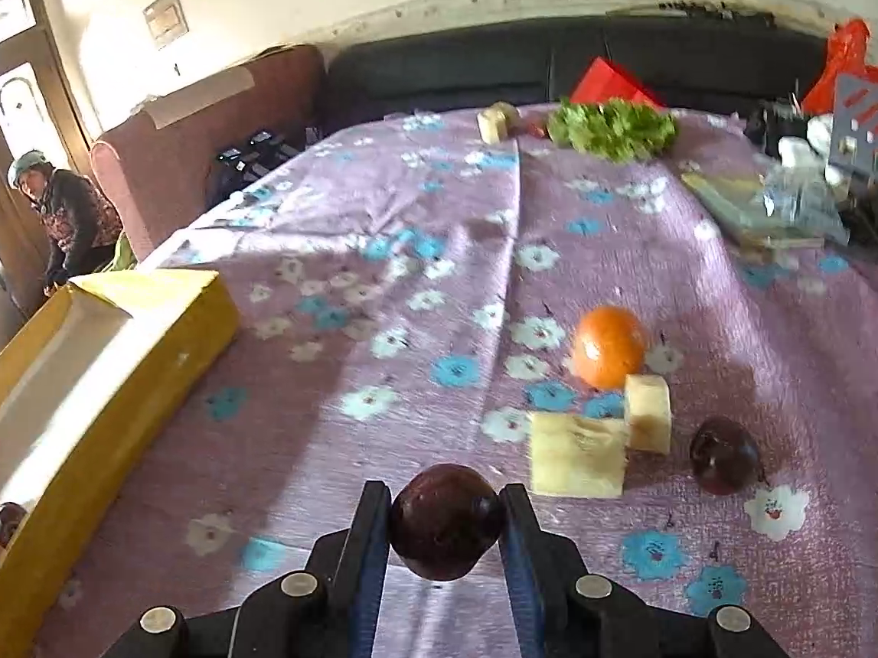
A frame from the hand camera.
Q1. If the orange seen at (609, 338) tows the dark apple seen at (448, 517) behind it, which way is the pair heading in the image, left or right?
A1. Right

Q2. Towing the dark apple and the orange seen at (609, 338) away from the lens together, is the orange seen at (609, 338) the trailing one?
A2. No

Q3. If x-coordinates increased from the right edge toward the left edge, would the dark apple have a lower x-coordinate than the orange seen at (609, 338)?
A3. No

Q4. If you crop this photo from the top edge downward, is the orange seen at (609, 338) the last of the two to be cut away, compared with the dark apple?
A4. No

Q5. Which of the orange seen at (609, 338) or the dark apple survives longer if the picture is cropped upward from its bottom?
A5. The orange

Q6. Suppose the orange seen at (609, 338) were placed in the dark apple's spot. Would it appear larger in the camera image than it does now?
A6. Yes

